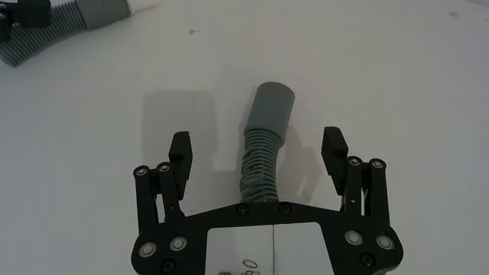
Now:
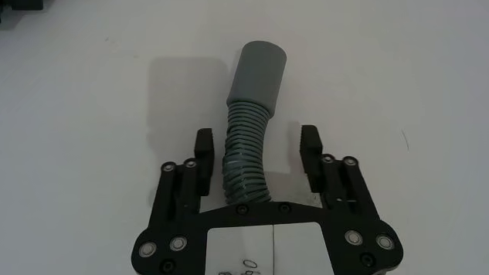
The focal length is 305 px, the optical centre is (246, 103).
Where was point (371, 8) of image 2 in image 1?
[366, 55]
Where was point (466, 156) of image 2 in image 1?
[450, 189]
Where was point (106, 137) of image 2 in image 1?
[130, 159]
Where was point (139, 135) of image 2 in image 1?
[159, 159]
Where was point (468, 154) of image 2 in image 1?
[451, 188]
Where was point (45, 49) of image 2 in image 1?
[78, 79]
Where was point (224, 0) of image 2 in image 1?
[237, 43]
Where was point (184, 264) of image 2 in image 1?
on the gripper
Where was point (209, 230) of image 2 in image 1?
on the gripper
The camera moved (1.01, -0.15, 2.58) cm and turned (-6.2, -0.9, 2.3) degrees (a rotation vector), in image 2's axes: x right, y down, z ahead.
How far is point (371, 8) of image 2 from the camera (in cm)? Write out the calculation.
Same point in image 1: (366, 55)
Lens distortion: small
With the camera's turn undone = (366, 55) rotated by (6.2, 0.9, -2.3) degrees = (372, 15)
Parallax in y = 15 - 8 = 7 px, too small to triangulate
Depth ≈ 23.7 cm
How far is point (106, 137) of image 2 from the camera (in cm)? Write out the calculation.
Same point in image 1: (130, 159)
Lens distortion: small
With the camera's turn undone = (130, 159) rotated by (6.2, 0.9, -2.3) degrees = (139, 130)
Parallax in x = 139 - 106 = 33 px
Pixels from centre = 139 - 246 = -107 px
Depth = (focal length * move right - pixels from centre * move ahead) / parallax = (305 * 1.01 - (-107) * 2.58) / 33 = (308.05 - (-276.06)) / 33 = 584.11 / 33 = 17.7 cm
